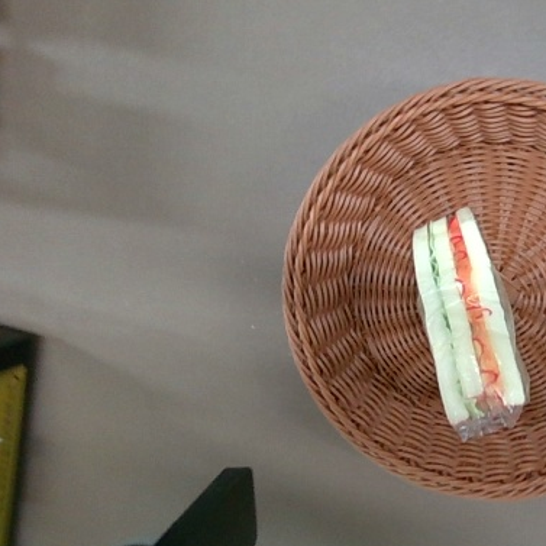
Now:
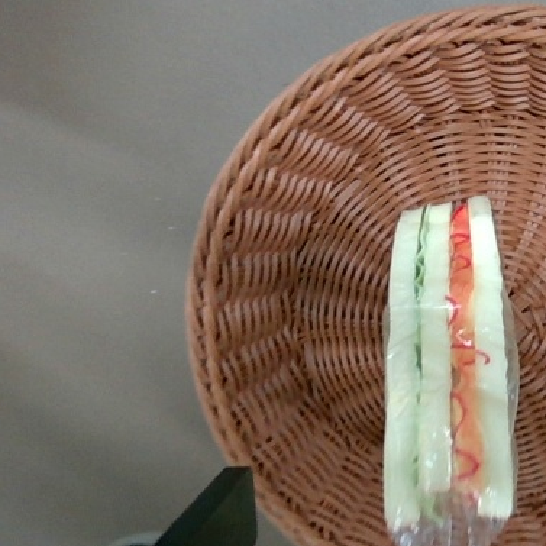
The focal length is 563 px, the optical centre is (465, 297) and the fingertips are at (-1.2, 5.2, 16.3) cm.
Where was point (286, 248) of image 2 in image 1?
[340, 274]
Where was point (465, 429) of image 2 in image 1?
[485, 356]
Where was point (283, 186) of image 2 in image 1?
[331, 232]
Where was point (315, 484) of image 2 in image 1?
[396, 432]
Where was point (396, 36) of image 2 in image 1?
[385, 119]
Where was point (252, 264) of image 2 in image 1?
[321, 289]
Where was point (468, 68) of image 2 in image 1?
[435, 126]
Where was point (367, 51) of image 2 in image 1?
[368, 132]
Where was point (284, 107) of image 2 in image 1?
[323, 181]
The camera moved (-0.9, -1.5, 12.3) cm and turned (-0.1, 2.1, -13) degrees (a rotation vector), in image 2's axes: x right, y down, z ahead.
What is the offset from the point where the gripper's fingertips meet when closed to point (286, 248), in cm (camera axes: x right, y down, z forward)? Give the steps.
Match in image 1: (340, 274)
Lens distortion: small
With the camera's turn undone = (340, 274) rotated by (0.1, -2.1, 13) degrees = (327, 243)
Shift in x = 327 - 286 = 41 px
Pixels from centre = 327 - 465 = -138 px
Depth = (focal length * move right - pixels from centre * move ahead) / shift = (563 * (-0.9) - (-138) * 12.3) / 41 = (-506.7 - (-1697.4)) / 41 = 1190.7 / 41 = 29.0 cm
Right of the camera = (x - centre x) * depth / focal length = (286 - 465) * 29.0 / 563 = -9.2 cm
Down from the camera = (y - centre y) * depth / focal length = (248 - 297) * 29.0 / 563 = -2.5 cm
Offset = (right, down, depth) - fingertips = (-9.2, -2.5, 29.0) - (-1.2, 5.2, 16.3) = (-8.0, -7.7, 12.7) cm
If I closed now, would that point be between the fingertips? no
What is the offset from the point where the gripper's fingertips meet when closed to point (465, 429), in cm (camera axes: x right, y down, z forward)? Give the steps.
Match in image 1: (485, 356)
Lens distortion: small
With the camera's turn undone = (485, 356) rotated by (0.1, -2.1, 13) degrees = (451, 356)
Shift in y = 356 - 429 = -73 px
Pixels from centre = 356 - 297 = 59 px
Depth = (focal length * move down - pixels from centre * move ahead) / shift = (563 * (-1.5) - 59 * 12.3) / (-73) = (-844.5 - 725.7) / (-73) = -1570.2 / (-73) = 21.5 cm
Right of the camera = (x - centre x) * depth / focal length = (465 - 465) * 21.5 / 563 = 0.0 cm
Down from the camera = (y - centre y) * depth / focal length = (429 - 297) * 21.5 / 563 = 5.0 cm
Offset = (right, down, depth) - fingertips = (0.0, 5.0, 21.5) - (-1.2, 5.2, 16.3) = (1.2, -0.2, 5.2) cm
If I closed now, would that point be between the fingertips? no
